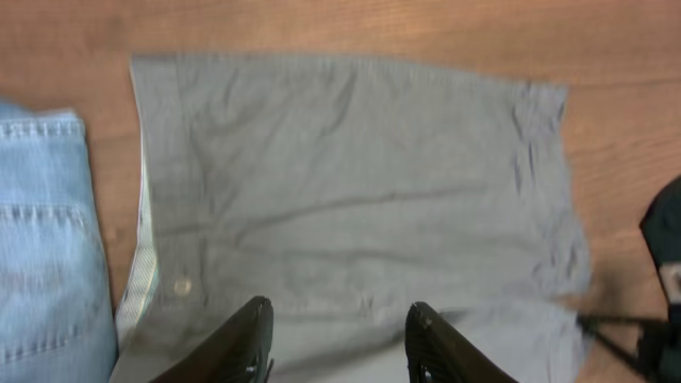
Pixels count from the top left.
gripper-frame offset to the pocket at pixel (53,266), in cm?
The hand-frame displacement from the fingertips to the pocket at pixel (53,266) is 23.3 centimeters to the left, 10.4 centimeters down and 15.1 centimeters forward.

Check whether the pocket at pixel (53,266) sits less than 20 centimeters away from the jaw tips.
no

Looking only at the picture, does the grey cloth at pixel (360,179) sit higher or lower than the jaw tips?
In the picture, the grey cloth at pixel (360,179) appears higher than the jaw tips.

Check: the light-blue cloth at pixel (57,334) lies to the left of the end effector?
yes

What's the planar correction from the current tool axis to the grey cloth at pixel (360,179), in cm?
The sideways and vertical offset from the gripper's axis to the grey cloth at pixel (360,179) is 2.1 centimeters to the right and 8.6 centimeters down.

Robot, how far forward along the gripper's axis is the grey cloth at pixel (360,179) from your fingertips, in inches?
It's 11.2 inches.

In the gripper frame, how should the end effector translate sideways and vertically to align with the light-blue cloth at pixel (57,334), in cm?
The sideways and vertical offset from the gripper's axis to the light-blue cloth at pixel (57,334) is 23.0 centimeters to the left and 15.4 centimeters down.

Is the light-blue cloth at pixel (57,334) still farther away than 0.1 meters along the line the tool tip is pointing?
yes

